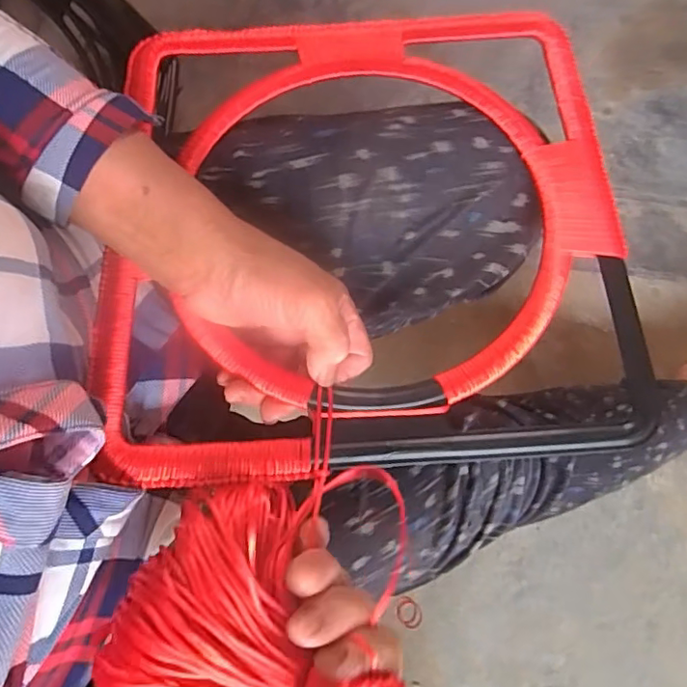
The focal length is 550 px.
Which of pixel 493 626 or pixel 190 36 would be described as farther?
pixel 493 626

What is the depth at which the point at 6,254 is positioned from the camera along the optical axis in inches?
9.49

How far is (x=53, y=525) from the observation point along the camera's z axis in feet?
0.752

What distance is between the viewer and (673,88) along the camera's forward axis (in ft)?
2.918

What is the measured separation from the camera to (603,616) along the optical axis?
2.255 ft

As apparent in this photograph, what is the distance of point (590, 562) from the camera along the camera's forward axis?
0.709 m

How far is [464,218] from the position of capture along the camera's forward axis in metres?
0.371

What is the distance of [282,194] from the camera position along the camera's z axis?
357 mm

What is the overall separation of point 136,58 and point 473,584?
2.180ft

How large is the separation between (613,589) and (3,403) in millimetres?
720

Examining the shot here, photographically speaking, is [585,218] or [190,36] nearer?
[585,218]

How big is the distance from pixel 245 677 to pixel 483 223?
0.296 metres

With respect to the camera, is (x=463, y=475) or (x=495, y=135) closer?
(x=495, y=135)

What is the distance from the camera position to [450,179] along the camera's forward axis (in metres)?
0.364

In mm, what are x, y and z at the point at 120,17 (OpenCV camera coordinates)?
(-334, -488, 774)

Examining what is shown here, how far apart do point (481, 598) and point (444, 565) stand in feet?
0.888

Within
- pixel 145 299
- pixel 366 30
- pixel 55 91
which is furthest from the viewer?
pixel 366 30

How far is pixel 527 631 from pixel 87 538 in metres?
0.586

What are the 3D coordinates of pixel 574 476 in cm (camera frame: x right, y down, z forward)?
(22.5, 12.7, 54.5)

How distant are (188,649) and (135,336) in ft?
0.570

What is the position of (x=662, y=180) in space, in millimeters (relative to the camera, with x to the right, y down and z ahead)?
(515, -265, 858)

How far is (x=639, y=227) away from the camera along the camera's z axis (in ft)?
2.662

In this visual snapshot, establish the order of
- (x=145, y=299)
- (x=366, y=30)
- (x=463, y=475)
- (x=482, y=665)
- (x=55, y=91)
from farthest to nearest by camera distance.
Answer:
(x=482, y=665)
(x=463, y=475)
(x=366, y=30)
(x=145, y=299)
(x=55, y=91)
